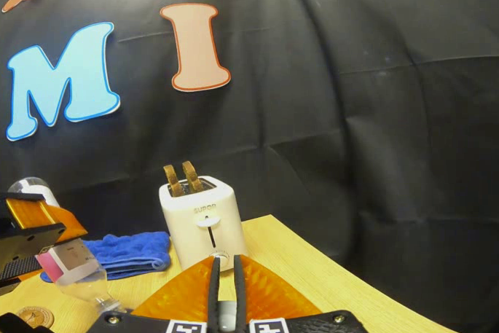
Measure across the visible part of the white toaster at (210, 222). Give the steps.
Actual size ≈ 11.8 cm
Edges: (169, 233), (240, 215)
Apparent size = √((240 − 169)² + (233 − 215)²) = 73 px
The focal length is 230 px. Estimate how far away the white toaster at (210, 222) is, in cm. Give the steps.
Depth = focal length × actual size ÷ apparent size = 230 × 11.8 ÷ 73 = 37.2 cm
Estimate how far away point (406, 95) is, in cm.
35.1
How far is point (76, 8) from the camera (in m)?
0.45
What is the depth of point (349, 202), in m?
0.50
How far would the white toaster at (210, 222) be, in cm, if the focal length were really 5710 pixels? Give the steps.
Depth = focal length × actual size ÷ apparent size = 5710 × 11.8 ÷ 73 = 923.0 cm
